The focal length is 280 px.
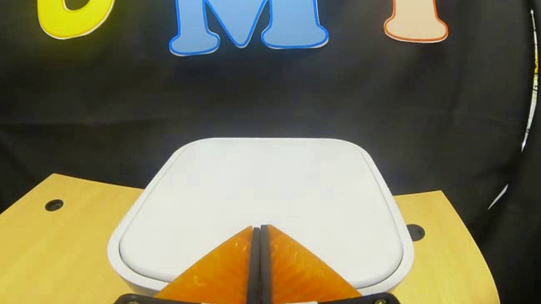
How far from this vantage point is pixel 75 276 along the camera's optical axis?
0.347 meters

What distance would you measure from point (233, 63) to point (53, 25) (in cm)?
46.9

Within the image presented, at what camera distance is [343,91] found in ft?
1.777

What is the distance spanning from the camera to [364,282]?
14.0cm

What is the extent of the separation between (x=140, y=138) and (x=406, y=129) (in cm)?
64.0

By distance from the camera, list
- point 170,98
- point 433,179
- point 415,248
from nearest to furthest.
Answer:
point 415,248 < point 170,98 < point 433,179

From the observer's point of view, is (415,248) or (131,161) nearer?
(415,248)

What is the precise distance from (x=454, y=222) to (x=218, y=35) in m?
0.707

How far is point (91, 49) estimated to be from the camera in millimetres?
466

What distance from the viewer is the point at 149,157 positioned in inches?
24.47

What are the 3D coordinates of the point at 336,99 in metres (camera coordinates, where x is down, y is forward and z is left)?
(-0.124, 0.551, -0.143)

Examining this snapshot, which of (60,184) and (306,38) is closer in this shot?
(306,38)

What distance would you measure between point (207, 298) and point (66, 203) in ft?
2.197

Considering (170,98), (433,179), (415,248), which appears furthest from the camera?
(433,179)

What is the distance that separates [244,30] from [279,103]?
0.614 feet

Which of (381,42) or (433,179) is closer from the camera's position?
(381,42)

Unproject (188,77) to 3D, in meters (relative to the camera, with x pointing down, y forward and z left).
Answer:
(-0.176, 0.523, 0.173)

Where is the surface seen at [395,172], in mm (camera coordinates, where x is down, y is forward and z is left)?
(68, 639, -323)

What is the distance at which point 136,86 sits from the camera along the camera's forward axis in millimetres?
527

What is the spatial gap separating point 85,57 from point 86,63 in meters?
0.016

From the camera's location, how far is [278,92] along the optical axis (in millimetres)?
543

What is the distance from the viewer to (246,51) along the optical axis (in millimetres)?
496

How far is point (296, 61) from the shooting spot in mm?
507
